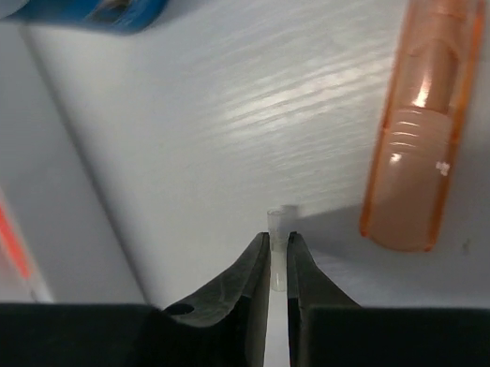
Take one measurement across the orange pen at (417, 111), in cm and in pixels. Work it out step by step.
Actual size ≈ 2.4 cm
Opposite edges: (387, 104), (463, 122)
Size in the image = √((463 − 387)² + (122 − 104)²) = 78 px
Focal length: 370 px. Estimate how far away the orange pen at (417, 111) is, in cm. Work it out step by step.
Distance = focal length × actual size / size in the image = 370 × 2.4 / 78 = 11.4 cm
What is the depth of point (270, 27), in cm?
13.2
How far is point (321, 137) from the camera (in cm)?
13.6
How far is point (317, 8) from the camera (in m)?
0.124
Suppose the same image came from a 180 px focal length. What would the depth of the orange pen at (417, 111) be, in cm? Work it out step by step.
Distance = focal length × actual size / size in the image = 180 × 2.4 / 78 = 5.5 cm
